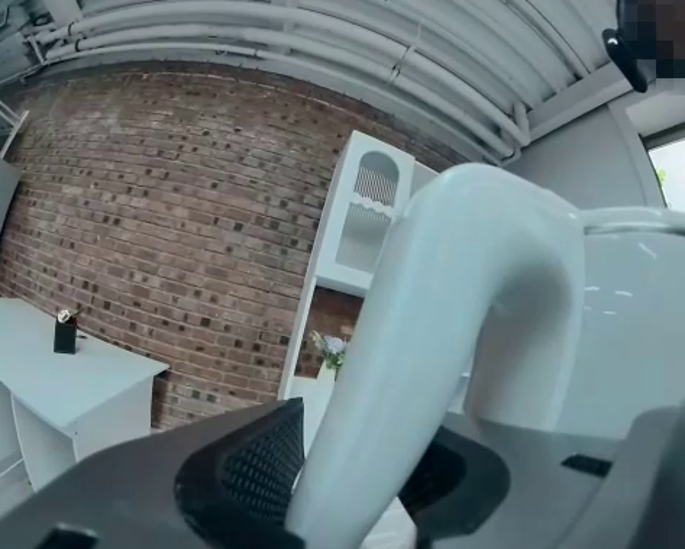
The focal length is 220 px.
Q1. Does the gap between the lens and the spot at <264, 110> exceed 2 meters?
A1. No

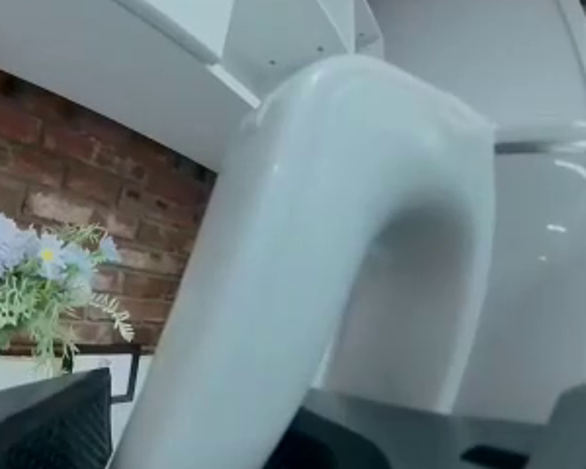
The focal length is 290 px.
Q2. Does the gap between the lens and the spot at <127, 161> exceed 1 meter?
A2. No

